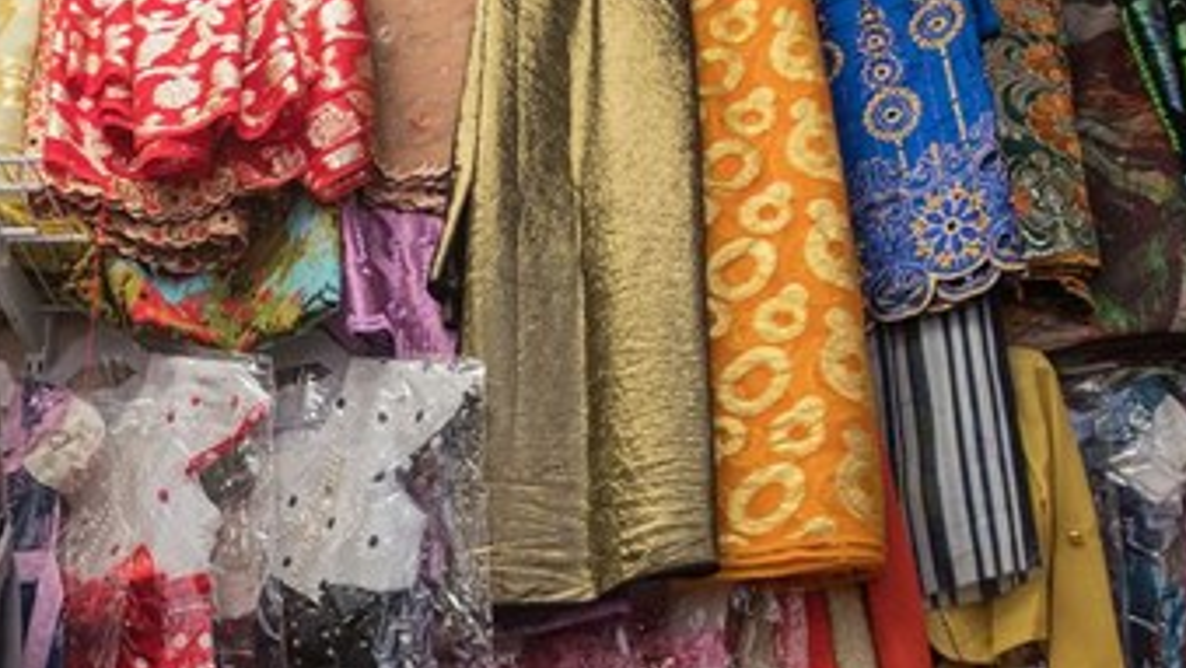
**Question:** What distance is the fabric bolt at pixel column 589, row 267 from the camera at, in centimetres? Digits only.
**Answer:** 218.9

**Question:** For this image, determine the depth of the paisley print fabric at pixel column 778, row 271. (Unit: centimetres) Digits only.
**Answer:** 215.9

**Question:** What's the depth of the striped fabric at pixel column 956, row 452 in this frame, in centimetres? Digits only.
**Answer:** 217.7

